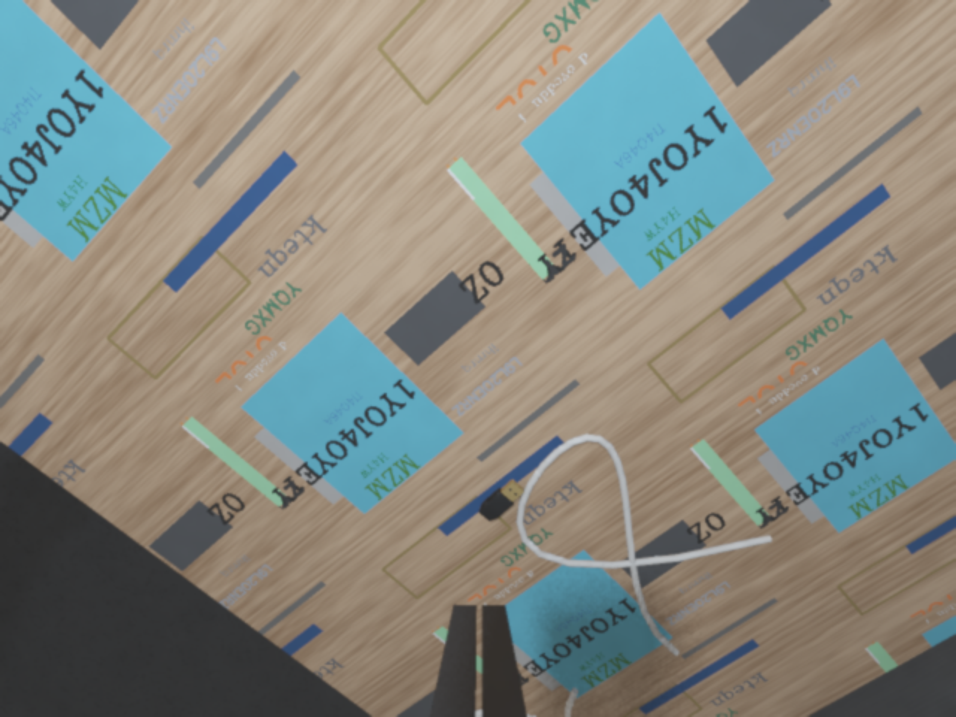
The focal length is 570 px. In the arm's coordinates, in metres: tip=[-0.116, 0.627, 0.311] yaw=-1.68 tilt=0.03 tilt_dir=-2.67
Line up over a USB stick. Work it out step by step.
USB stick: pixel (501, 501)
Spot straight below the gripper: (475, 291)
Error right in the picture ≈ 0.020 m
Error up in the picture ≈ -0.153 m
Picture right, in the arm's axes = (cos(yaw), sin(yaw)) = (cos(-1.68), sin(-1.68)) = (-0.109, -0.994)
Picture up, in the arm's axes = (-sin(yaw), cos(yaw)) = (0.994, -0.109)
Move = error right × picture right + error up × picture up = 0.020 × (-0.109, -0.994) + (-0.153) × (0.994, -0.109) = (-0.154, -0.003) m
Target = tip + move = (-0.116, 0.627) + (-0.154, -0.003) = (-0.270, 0.624) m
Length of the move = √((-0.154)² + (-0.003)²) = 0.154 m
Lined up already (within 0.02 m)? 0.154 ≥ 0.02, so no
